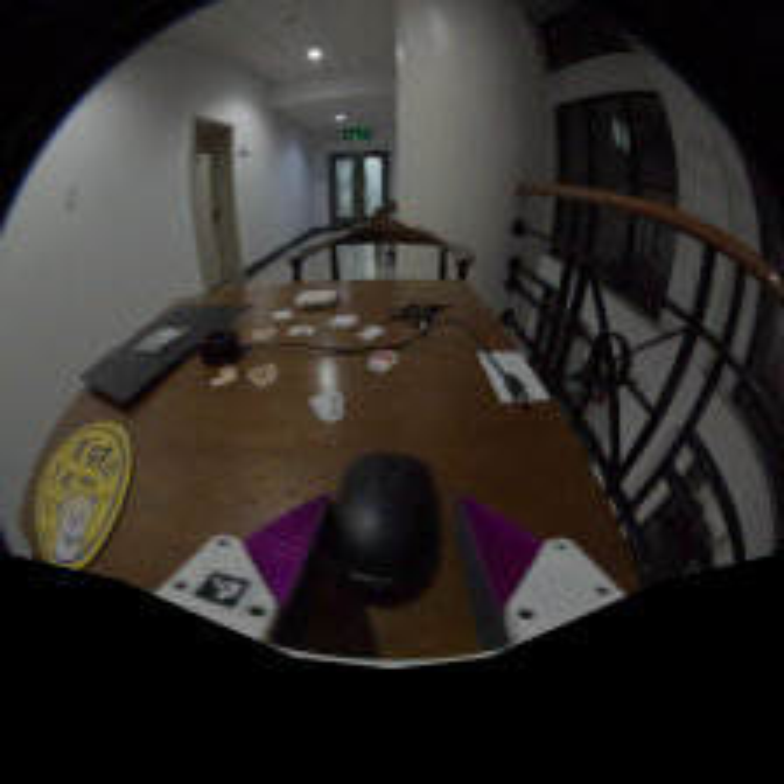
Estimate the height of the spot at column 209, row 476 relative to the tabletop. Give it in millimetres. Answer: It's 0mm up.
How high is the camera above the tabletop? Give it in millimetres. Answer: It's 184mm up.
